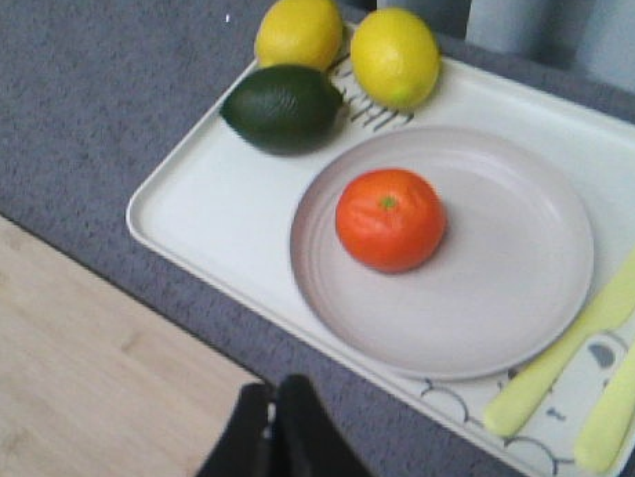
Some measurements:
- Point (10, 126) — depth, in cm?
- Approximately 58.4 centimeters.
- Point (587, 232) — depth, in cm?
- Approximately 46.1 centimeters.
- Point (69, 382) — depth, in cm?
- Approximately 44.6 centimeters.
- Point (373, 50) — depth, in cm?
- Approximately 50.6 centimeters.
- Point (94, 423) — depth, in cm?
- Approximately 43.0 centimeters.
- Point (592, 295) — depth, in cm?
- Approximately 45.6 centimeters.
